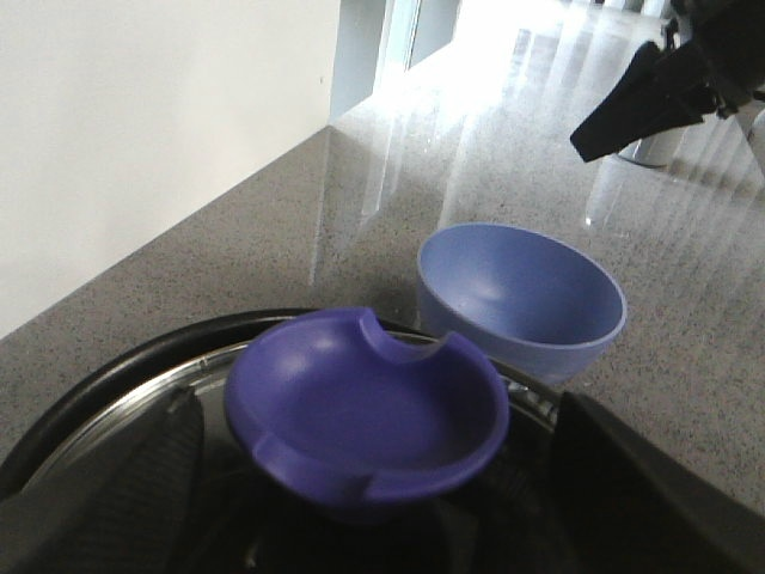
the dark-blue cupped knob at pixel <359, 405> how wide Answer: It's about 2.3 inches across.
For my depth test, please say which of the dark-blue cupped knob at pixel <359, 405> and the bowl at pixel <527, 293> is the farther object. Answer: The bowl is farther.
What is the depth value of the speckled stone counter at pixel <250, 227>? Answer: Estimated at 20.9 inches.
